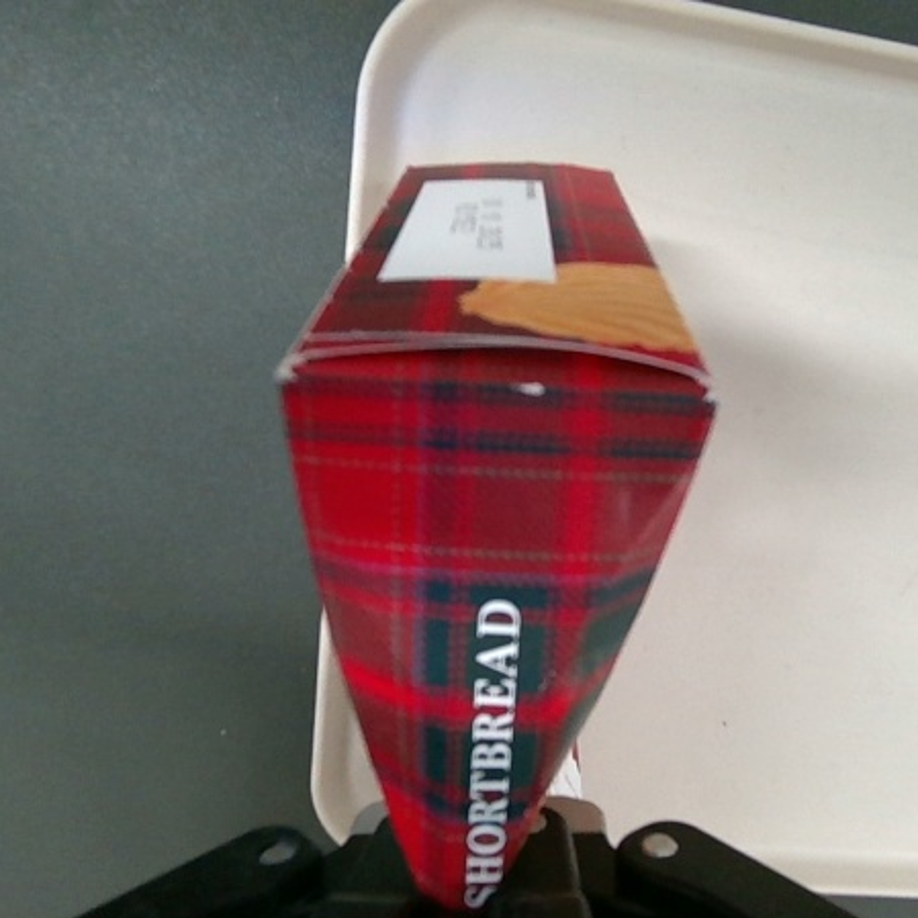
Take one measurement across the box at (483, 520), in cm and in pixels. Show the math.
Actual span ≈ 3.9 cm
Edges: (287, 430), (644, 595)
Span in the image = sqrt((644 - 287)^2 + (595 - 430)^2) = 393 px
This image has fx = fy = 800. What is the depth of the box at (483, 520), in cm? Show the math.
Depth = focal length * actual span / span in the image = 800 * 3.9 / 393 = 7.9 cm
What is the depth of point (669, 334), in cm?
7.7
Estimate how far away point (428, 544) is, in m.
0.076
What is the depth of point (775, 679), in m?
0.265
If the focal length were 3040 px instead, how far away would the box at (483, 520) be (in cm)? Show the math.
Depth = focal length * actual span / span in the image = 3040 * 3.9 / 393 = 30.2 cm
